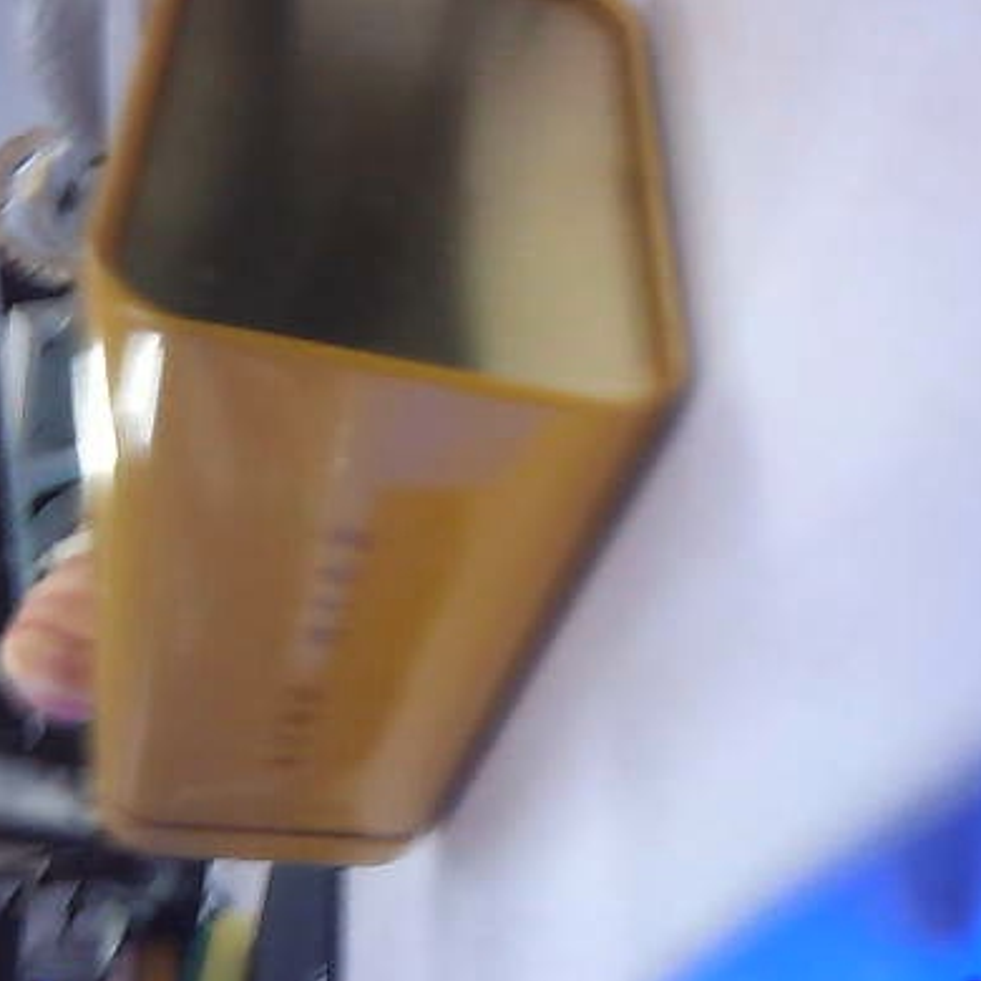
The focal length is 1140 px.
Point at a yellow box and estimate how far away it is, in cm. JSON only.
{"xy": [386, 368], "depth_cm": 11.1}
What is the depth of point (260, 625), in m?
0.146
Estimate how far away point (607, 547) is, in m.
0.144
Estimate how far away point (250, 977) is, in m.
0.669
